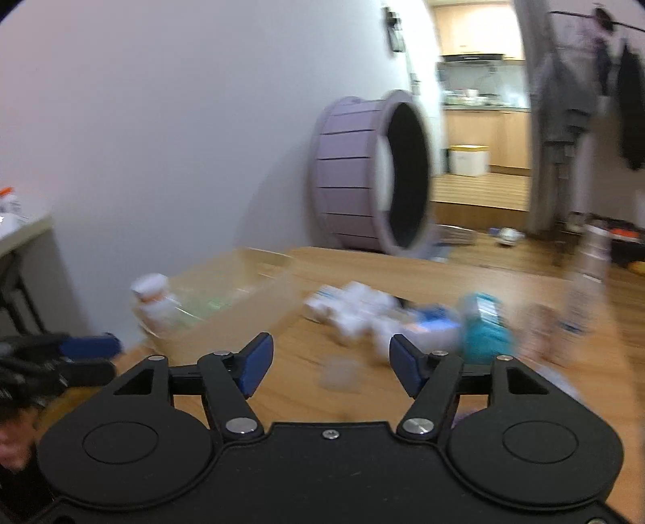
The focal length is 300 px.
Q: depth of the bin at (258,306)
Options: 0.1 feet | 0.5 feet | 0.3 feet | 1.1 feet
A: 1.1 feet
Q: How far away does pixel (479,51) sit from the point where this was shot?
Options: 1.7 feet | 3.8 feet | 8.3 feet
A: 8.3 feet
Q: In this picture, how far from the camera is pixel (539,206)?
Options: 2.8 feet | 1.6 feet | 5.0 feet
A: 5.0 feet
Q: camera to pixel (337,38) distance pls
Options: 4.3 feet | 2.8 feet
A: 4.3 feet
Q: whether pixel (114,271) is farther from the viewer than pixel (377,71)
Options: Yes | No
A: No
